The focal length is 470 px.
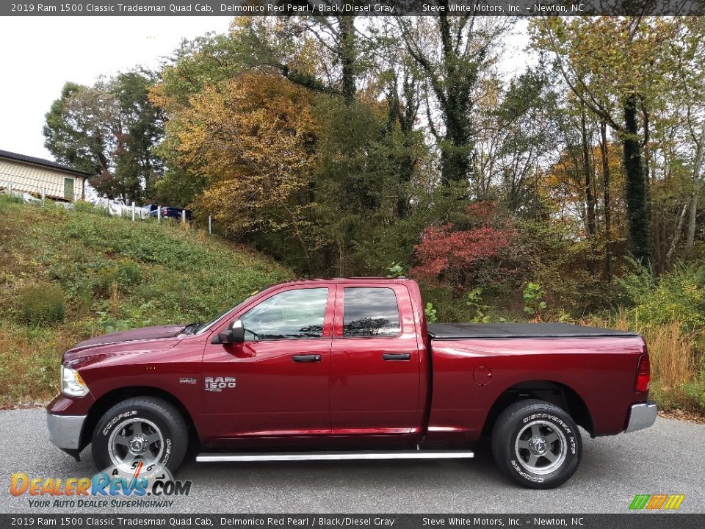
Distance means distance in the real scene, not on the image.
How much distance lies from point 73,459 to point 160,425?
51.5 inches

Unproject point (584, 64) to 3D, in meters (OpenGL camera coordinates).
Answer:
(6.94, 5.98, -14.14)

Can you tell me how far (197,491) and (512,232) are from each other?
13.9 m

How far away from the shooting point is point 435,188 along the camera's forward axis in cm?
1786

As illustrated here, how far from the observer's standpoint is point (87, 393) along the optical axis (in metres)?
3.92

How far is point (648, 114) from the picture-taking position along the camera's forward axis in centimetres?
1716

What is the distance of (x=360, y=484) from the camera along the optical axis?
156 inches

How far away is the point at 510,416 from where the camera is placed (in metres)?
3.99

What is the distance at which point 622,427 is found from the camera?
407cm

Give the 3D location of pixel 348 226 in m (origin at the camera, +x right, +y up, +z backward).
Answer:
(-0.19, 1.74, -21.72)

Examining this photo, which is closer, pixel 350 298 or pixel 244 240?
pixel 350 298

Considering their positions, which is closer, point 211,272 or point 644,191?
point 644,191

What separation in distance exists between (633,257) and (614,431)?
14.3m

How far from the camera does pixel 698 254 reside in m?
20.9

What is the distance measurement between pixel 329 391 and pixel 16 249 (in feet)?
47.9

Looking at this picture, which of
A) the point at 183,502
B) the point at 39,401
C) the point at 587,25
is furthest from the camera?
the point at 587,25

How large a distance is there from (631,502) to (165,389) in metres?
3.85

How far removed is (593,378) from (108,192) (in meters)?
48.8

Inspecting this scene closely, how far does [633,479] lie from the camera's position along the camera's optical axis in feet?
13.6

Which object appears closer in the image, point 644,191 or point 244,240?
point 644,191

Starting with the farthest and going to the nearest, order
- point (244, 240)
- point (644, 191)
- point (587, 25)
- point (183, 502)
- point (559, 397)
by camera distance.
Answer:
point (244, 240), point (644, 191), point (587, 25), point (559, 397), point (183, 502)

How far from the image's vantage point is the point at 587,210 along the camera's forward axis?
67.2 ft

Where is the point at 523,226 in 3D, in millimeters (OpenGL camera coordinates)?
(6003, 1330, -16641)
